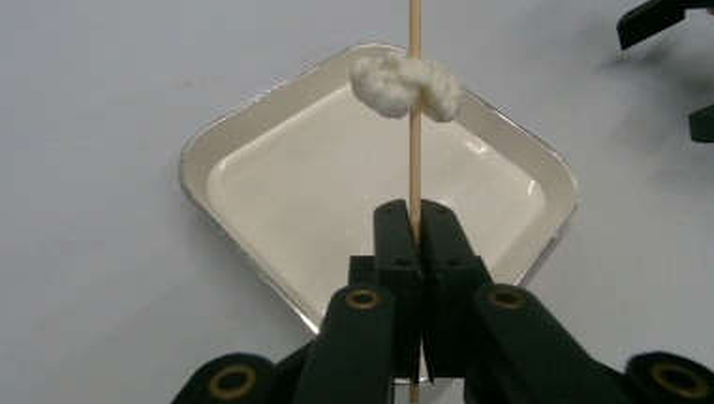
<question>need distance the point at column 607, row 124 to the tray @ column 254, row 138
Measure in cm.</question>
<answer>approx. 21.6 centimetres</answer>
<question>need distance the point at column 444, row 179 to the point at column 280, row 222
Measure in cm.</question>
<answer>approx. 8.6 centimetres</answer>
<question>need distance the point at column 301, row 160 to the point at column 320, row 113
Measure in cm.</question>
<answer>approx. 3.5 centimetres</answer>
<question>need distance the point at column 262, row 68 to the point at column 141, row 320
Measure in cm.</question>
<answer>approx. 15.5 centimetres</answer>
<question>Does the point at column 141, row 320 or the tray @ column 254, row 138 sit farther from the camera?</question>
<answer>the tray @ column 254, row 138</answer>
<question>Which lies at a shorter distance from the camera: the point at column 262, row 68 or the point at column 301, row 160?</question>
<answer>the point at column 301, row 160</answer>
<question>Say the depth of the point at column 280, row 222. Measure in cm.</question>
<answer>approx. 18.8 centimetres</answer>
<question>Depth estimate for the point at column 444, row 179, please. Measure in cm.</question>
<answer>approx. 21.2 centimetres</answer>
